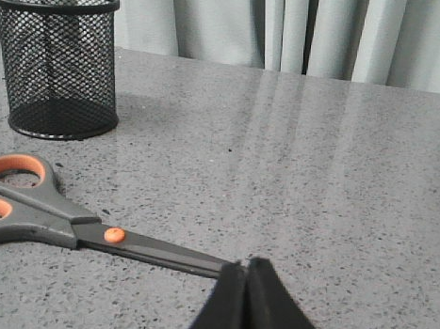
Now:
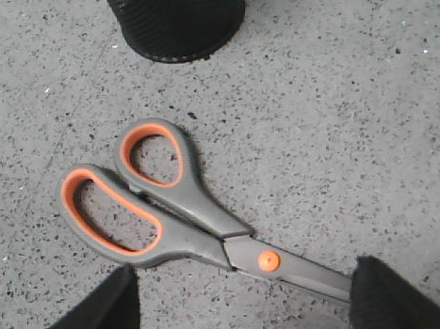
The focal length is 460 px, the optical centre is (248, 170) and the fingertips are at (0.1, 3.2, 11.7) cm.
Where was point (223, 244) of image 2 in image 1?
[71, 224]
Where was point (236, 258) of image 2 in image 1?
[82, 232]
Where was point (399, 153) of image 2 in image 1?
[230, 193]
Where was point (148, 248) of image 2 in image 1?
out of view
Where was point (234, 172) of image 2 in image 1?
[91, 195]
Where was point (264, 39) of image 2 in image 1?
[130, 136]
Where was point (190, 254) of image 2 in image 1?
[36, 228]
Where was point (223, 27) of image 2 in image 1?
[98, 126]
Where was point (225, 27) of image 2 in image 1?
[99, 126]
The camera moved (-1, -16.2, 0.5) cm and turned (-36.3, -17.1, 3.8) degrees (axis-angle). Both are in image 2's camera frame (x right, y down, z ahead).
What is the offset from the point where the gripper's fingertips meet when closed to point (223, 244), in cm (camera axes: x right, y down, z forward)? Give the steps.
Same point in image 1: (71, 224)
Lens distortion: small
Without the rotation = (71, 224) rotated by (36.3, 17.1, -3.8) degrees = (202, -78)
Shift in y = -78 − 244 = -322 px
Pixels from centre = -78 − 170 = -248 px
Depth = (focal length × move down − pixels from centre × move ahead) / shift = (460 × (-16.2) − (-248) × 0.5) / (-322) = (-7452 − (-124)) / (-322) = -7328 / (-322) = 22.8 cm
Right of the camera = (x − centre x) × depth / focal length = (223 − 248) × 22.8 / 460 = -1.2 cm
Down from the camera = (y − centre y) × depth / focal length = (244 − 170) × 22.8 / 460 = 3.7 cm
Offset = (right, down, depth) − fingertips = (-1.2, 3.7, 22.8) − (0.1, 3.2, 11.7) = (-1.3, 0.5, 11.1) cm
Between the fingers? no
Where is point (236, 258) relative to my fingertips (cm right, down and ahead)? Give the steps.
Same point in image 1: (82, 232)
Lens distortion: small
Without the rotation = (82, 232) rotated by (36.3, 17.1, -3.8) degrees = (214, -70)
Shift in y = -70 − 258 = -328 px
Pixels from centre = -70 − 170 = -240 px
Depth = (focal length × move down − pixels from centre × move ahead) / shift = (460 × (-16.2) − (-240) × 0.5) / (-328) = (-7452 − (-120)) / (-328) = -7332 / (-328) = 22.4 cm
Right of the camera = (x − centre x) × depth / focal length = (236 − 248) × 22.4 / 460 = -0.6 cm
Down from the camera = (y − centre y) × depth / focal length = (258 − 170) × 22.4 / 460 = 4.3 cm
Offset = (right, down, depth) − fingertips = (-0.6, 4.3, 22.4) − (0.1, 3.2, 11.7) = (-0.7, 1.1, 10.7) cm
Between the fingers? no
